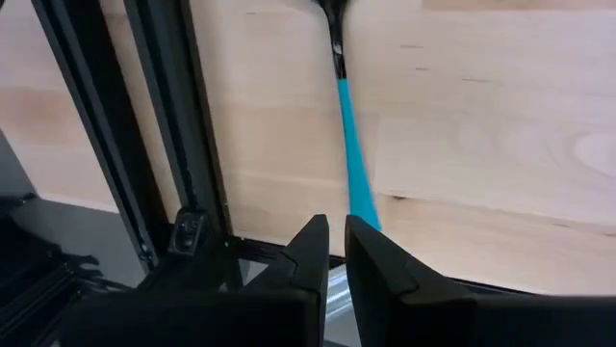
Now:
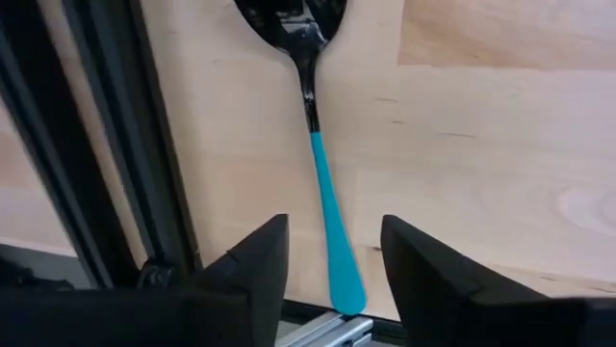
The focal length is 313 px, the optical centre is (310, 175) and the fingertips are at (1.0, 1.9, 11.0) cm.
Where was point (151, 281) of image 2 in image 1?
[184, 229]
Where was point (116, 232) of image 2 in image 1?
[152, 188]
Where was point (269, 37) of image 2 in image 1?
out of view
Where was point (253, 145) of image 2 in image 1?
[282, 96]
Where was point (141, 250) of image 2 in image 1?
[175, 203]
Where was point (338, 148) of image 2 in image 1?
[363, 96]
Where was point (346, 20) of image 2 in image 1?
out of view
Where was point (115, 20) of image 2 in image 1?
out of view
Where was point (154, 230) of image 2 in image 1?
[189, 183]
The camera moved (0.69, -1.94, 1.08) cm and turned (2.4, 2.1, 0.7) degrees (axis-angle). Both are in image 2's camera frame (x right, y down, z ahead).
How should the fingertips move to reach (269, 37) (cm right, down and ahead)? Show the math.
Match in image 1: out of view, so can't triangulate
Depth ~ 11.9 cm
Right of the camera = (x - centre x) * depth / focal length = (269 - 310) * 11.9 / 313 = -1.6 cm
Down from the camera = (y - centre y) * depth / focal length = (37 - 175) * 11.9 / 313 = -5.2 cm
Offset = (right, down, depth) - fingertips = (-1.6, -5.2, 11.9) - (1.0, 1.9, 11.0) = (-2.6, -7.1, 0.9) cm
Would the fingertips close on that exact spot? no
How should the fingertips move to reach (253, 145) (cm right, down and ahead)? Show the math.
Match in image 1: (282, 96)
Lens distortion: small
With the camera's turn undone = (282, 96) rotated by (-2.4, -2.1, -0.7) degrees = (270, 110)
Disparity in y = 110 - 145 = -35 px
Pixels from centre = 110 - 175 = -65 px
Depth = (focal length * move down - pixels from centre * move ahead) / disparity = (313 * (-1.94) - (-65) * 1.08) / (-35) = (-607.22 - (-70.2)) / (-35) = -537.02 / (-35) = 15.3 cm
Right of the camera = (x - centre x) * depth / focal length = (253 - 310) * 15.3 / 313 = -2.8 cm
Down from the camera = (y - centre y) * depth / focal length = (145 - 175) * 15.3 / 313 = -1.5 cm
Offset = (right, down, depth) - fingertips = (-2.8, -1.5, 15.3) - (1.0, 1.9, 11.0) = (-3.8, -3.4, 4.3) cm
Would the fingertips close on that exact spot? no
